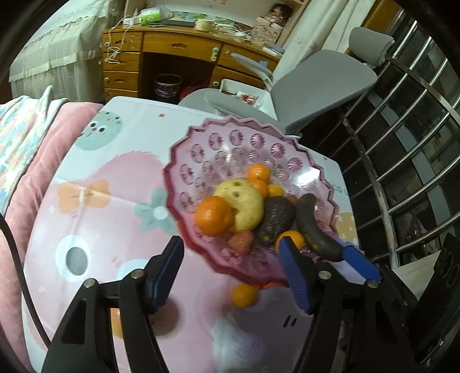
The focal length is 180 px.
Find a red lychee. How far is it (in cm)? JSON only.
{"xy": [241, 242], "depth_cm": 19.7}
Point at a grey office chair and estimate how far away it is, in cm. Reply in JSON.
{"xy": [322, 80], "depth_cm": 45.9}
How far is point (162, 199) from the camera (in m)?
0.25
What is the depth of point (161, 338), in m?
0.16
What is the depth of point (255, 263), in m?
0.20
